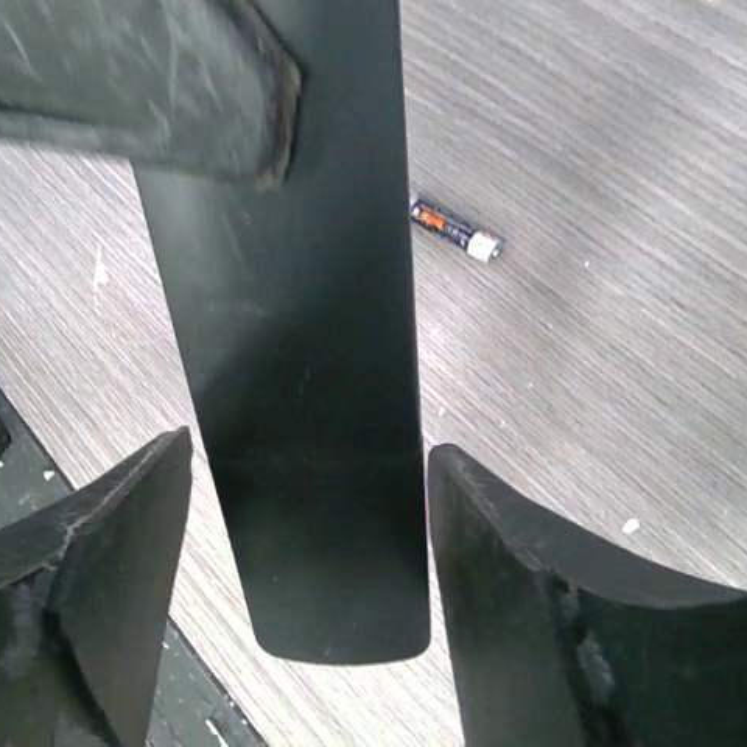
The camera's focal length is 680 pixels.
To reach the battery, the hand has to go right.
